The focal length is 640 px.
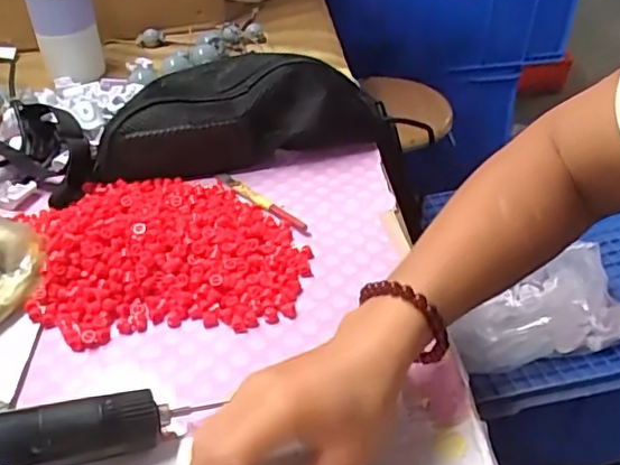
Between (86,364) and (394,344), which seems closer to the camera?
(394,344)

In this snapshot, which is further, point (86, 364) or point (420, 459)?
point (86, 364)

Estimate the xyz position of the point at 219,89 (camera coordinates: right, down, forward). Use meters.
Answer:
(-0.091, -0.143, 0.623)

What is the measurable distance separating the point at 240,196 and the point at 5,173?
9.77 inches

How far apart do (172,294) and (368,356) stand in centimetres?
18.5

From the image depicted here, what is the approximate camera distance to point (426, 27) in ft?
5.400

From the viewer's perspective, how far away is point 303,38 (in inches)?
36.59

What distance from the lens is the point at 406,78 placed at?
161.5cm

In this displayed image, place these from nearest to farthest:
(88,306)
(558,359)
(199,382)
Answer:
(199,382)
(88,306)
(558,359)

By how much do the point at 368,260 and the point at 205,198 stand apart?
152mm

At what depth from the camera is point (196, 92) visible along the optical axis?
61.6 centimetres

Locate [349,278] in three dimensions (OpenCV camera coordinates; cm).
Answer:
(2.9, 3.4, 48.5)

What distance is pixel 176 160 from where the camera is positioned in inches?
23.90

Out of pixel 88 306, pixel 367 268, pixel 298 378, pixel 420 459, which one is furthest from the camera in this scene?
pixel 367 268

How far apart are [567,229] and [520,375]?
546 millimetres

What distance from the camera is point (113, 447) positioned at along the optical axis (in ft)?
1.152

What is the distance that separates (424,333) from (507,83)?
174.3 centimetres

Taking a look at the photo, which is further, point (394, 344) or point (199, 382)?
point (199, 382)

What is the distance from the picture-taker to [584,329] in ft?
3.201

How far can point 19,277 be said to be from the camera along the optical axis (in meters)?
0.463

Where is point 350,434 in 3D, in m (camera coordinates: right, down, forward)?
(0.018, 0.096, 0.312)

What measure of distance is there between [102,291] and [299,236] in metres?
0.161

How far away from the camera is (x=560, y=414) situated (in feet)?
2.991
